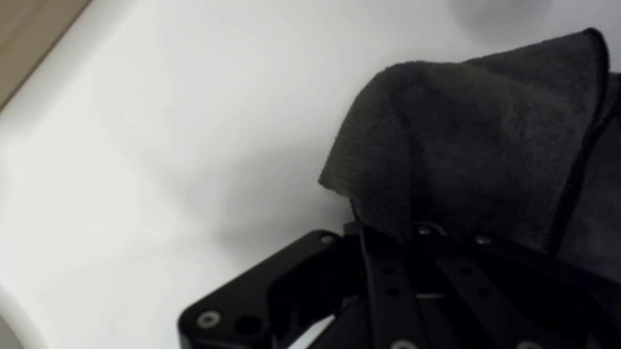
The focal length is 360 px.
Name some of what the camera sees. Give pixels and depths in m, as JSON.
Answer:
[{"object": "black rag", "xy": [476, 145], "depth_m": 0.144}]

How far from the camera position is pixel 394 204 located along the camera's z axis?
0.129 m

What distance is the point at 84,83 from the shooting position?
0.170m

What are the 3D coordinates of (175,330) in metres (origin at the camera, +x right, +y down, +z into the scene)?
(-0.031, 0.035, 0.079)

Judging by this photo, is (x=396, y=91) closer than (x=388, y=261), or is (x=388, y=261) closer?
(x=388, y=261)

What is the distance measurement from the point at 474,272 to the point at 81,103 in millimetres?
182

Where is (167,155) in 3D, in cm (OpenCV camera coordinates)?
(-7.1, -1.0, 17.4)

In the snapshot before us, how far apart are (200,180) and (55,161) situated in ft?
0.229

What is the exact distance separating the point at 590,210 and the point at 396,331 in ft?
0.452

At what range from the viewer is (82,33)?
0.552 ft

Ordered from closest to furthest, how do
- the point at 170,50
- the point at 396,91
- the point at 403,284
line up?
1. the point at 403,284
2. the point at 396,91
3. the point at 170,50

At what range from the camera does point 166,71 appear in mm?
171

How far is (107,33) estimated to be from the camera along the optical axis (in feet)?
0.554

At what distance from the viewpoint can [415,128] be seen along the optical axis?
14.1 cm

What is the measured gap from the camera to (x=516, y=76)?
0.500 ft

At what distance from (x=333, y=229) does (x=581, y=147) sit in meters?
0.114

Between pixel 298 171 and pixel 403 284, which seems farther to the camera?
pixel 298 171

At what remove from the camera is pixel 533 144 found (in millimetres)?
145
